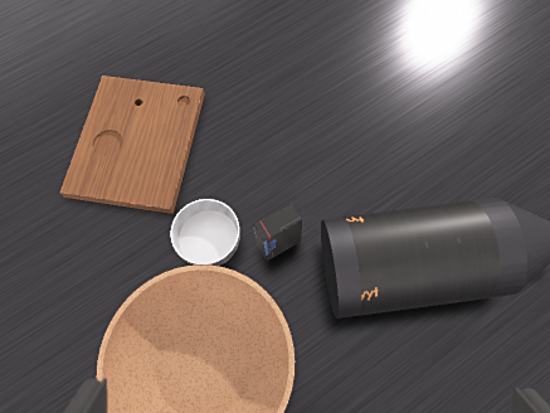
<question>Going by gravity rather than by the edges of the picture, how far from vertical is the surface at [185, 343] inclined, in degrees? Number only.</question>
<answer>90</answer>
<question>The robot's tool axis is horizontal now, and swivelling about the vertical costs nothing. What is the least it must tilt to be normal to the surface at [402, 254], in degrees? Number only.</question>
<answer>80</answer>
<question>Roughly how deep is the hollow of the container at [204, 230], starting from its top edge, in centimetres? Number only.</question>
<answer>1.8</answer>
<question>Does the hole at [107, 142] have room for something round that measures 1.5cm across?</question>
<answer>Yes.</answer>
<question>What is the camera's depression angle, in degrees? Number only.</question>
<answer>69</answer>
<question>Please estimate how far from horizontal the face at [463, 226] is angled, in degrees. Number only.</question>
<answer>14</answer>
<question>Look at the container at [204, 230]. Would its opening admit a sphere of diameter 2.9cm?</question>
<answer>Yes.</answer>
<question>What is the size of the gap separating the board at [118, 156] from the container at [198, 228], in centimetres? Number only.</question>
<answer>1.3</answer>
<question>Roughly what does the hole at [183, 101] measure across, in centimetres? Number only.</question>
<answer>1.1</answer>
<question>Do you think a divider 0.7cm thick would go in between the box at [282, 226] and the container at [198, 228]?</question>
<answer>Yes.</answer>
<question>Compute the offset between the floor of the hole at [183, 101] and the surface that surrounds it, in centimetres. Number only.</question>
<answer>0.3</answer>
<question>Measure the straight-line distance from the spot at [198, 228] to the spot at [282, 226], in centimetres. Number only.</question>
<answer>8.2</answer>
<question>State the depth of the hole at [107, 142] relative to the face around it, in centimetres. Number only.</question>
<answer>0.3</answer>
